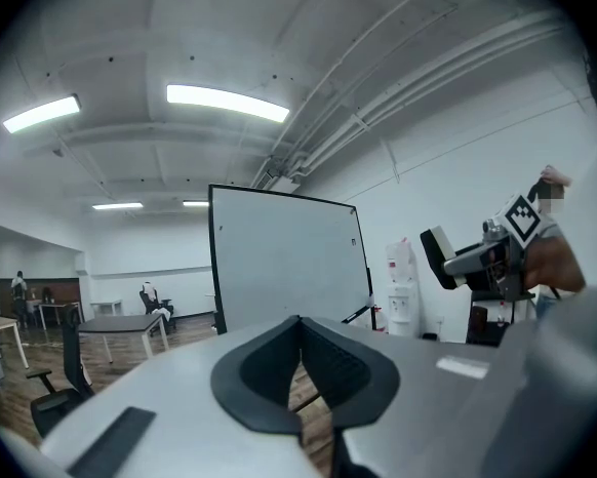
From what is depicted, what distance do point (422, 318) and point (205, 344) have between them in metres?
2.325

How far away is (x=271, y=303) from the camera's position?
73.0 centimetres

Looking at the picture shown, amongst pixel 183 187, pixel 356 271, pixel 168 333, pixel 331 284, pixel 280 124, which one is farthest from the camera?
pixel 183 187

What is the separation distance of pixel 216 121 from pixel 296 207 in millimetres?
2302

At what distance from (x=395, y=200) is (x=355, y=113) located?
118.4 cm

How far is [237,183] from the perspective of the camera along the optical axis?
370.2 centimetres

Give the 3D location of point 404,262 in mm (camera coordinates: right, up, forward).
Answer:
(1215, -261, 1572)

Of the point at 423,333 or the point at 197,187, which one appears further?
the point at 197,187

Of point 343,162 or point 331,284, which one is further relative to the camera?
point 343,162

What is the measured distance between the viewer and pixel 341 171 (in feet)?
8.276

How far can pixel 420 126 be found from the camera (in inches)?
54.70

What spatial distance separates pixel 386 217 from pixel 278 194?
1648 mm

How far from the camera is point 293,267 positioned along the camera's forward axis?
855 mm

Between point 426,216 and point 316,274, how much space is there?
5.062 feet

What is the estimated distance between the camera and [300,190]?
3.471 metres

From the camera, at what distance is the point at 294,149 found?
259.4 cm

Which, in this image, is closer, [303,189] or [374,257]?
[374,257]

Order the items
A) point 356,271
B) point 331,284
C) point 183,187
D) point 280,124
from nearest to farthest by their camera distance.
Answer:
point 331,284 → point 356,271 → point 280,124 → point 183,187

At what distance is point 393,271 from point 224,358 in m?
1.965

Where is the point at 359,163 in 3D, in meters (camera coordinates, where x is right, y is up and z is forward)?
(0.956, 1.181, 2.206)

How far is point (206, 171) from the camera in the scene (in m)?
3.025

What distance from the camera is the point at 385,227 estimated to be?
6.347 feet

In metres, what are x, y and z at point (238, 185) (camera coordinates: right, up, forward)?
(-1.567, 1.421, 3.785)
